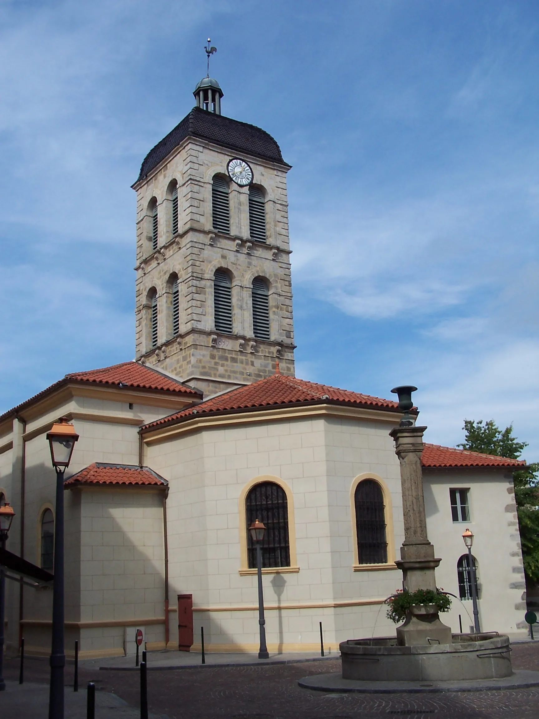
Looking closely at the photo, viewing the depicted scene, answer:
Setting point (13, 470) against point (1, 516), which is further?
point (13, 470)

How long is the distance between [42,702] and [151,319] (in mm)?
20993

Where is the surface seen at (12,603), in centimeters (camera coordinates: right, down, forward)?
(-868, 825, 2542)

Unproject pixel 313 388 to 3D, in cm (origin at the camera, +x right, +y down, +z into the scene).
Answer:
(141, 92, 2398)

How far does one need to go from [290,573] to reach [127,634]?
5201 millimetres

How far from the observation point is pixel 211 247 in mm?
30281

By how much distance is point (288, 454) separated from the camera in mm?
22031

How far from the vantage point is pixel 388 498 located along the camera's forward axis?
74.7 feet

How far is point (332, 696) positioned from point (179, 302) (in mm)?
20010

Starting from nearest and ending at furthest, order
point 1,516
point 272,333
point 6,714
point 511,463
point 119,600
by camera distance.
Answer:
point 6,714 < point 1,516 < point 119,600 < point 511,463 < point 272,333

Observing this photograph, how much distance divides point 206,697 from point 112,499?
33.9 feet

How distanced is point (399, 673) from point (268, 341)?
60.9 feet

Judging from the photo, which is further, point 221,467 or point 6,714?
point 221,467

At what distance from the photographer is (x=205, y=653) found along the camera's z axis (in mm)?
20766

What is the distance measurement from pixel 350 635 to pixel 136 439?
9.58 meters

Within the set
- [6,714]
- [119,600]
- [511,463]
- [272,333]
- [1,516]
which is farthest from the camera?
[272,333]

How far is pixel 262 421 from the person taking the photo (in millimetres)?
22406

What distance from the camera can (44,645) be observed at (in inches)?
918

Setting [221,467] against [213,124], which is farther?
[213,124]

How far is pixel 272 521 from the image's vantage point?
71.5 feet

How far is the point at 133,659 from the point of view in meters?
20.7

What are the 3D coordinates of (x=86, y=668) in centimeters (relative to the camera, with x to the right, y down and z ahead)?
(-461, 780, 1895)

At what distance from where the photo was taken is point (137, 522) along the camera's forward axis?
23.4m
